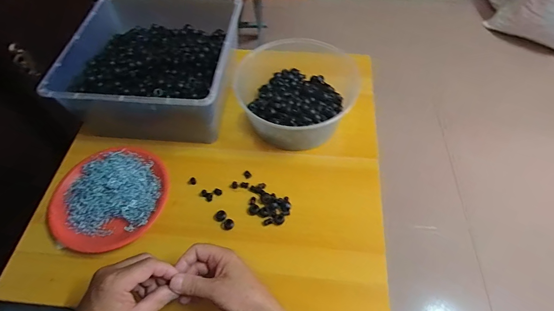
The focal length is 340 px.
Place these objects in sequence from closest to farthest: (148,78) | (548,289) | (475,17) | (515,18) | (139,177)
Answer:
(139,177)
(148,78)
(548,289)
(515,18)
(475,17)

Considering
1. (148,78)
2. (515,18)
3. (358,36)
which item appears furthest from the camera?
(358,36)

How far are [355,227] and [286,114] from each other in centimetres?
23.9

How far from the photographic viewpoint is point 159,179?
59.8 cm

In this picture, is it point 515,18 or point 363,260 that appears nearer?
point 363,260

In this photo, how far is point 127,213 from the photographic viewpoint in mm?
562

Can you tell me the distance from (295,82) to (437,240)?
0.766m

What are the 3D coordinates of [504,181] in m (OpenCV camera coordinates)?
(0.685, 0.080, 1.012)

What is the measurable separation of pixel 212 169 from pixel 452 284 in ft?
2.808

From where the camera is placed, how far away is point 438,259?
1.083 metres

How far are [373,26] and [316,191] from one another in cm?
151.6

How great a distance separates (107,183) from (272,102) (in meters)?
0.325

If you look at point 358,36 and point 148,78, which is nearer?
point 148,78

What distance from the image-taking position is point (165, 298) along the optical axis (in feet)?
1.348

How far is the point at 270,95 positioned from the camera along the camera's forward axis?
0.669 metres

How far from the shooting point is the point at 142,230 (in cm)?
54.4

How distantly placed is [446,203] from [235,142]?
0.806 m

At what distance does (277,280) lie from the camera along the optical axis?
1.693 feet

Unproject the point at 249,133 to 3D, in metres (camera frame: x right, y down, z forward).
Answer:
(-0.054, -0.044, 0.662)

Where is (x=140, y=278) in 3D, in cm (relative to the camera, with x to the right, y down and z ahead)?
(-15.7, 14.1, 38.7)

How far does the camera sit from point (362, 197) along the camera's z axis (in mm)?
566

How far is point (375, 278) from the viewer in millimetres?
510

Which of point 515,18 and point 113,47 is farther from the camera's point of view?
point 515,18
